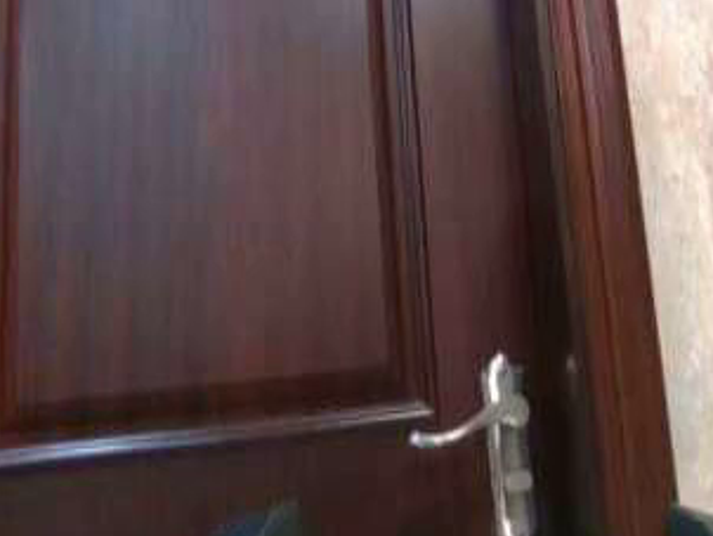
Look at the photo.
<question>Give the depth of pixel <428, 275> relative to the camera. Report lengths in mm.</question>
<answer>about 791mm</answer>
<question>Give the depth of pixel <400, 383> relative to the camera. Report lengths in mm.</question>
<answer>about 769mm</answer>
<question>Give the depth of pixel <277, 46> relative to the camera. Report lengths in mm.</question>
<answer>about 842mm</answer>
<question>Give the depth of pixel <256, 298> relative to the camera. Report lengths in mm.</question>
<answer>about 785mm</answer>
